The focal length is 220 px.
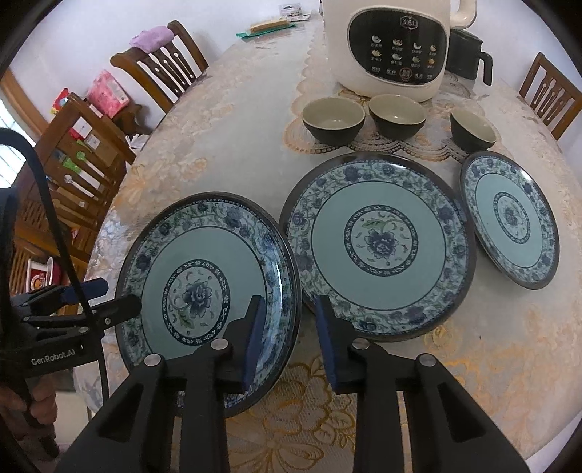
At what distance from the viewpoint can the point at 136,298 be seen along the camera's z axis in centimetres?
14.6

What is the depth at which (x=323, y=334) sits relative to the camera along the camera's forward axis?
0.300 feet

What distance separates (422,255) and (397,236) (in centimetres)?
2.4

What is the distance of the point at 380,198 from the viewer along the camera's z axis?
16.8 cm

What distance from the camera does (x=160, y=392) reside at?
0.167 feet

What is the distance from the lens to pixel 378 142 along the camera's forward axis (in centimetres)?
19.9

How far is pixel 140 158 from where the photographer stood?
10.95 inches

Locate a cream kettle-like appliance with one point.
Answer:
(391, 47)

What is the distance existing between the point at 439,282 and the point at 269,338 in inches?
4.79

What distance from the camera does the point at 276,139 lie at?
0.224m

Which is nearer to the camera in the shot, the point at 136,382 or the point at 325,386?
the point at 136,382

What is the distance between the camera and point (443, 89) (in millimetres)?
233

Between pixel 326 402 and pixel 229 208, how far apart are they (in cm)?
15.8

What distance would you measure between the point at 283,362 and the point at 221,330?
0.175 feet

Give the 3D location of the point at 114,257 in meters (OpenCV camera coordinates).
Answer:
(-0.210, 0.016, 0.205)

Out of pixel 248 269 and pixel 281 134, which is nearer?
pixel 248 269

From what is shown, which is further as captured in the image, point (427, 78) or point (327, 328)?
point (427, 78)

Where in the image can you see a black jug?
(467, 55)

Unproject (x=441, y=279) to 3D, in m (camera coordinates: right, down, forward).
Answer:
(0.106, 0.025, 0.132)
